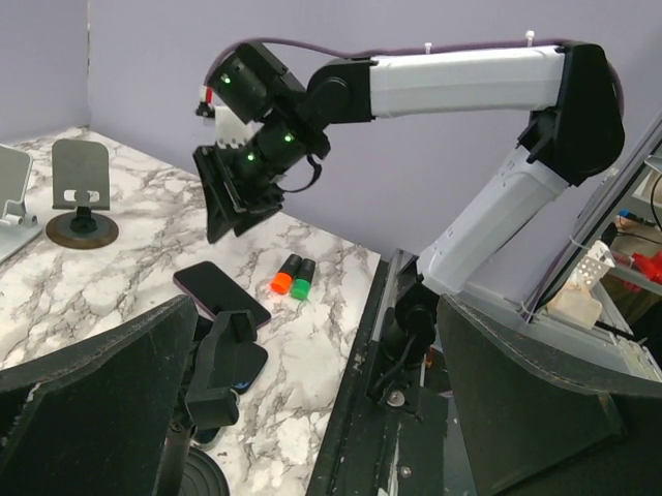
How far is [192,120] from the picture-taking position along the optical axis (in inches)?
33.40

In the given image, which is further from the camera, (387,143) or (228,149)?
(387,143)

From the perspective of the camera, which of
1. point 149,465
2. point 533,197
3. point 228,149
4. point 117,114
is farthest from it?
point 117,114

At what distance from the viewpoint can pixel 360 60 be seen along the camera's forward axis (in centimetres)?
39.2

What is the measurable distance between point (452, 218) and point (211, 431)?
0.589m

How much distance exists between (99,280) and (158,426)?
0.502 metres

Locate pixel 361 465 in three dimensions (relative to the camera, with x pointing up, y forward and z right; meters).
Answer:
(-0.237, 0.449, 0.030)

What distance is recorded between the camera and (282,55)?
74.7cm

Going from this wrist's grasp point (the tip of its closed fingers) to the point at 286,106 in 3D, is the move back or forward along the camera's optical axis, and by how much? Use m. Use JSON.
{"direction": "forward", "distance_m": 0.278}

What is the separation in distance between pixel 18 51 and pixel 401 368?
0.828 m

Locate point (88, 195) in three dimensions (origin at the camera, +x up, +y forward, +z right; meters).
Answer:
(0.081, 0.566, -0.347)

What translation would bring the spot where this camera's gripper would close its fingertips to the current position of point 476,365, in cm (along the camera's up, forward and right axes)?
(-1.1, -4.0, 4.5)

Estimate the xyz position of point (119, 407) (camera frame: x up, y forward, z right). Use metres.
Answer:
(-0.037, 0.096, -0.051)

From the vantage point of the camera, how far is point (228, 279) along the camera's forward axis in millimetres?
616

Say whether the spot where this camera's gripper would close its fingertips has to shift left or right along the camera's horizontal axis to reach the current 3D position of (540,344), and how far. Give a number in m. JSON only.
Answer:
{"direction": "right", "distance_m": 0.056}

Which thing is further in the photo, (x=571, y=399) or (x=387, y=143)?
(x=387, y=143)

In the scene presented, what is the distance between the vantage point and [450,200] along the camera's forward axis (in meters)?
0.789

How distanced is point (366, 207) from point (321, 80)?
0.456 m

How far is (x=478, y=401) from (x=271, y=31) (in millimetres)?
779

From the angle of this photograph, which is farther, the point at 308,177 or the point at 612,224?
the point at 612,224

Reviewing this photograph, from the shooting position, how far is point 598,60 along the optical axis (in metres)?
0.352

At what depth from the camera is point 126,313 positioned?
512 mm

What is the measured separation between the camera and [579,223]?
73.1 cm

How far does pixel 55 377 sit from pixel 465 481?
51.1 cm

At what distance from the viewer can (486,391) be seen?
0.102 meters

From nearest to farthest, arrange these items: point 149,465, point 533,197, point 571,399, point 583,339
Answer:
1. point 571,399
2. point 149,465
3. point 533,197
4. point 583,339

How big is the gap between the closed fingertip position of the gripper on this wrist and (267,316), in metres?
0.446
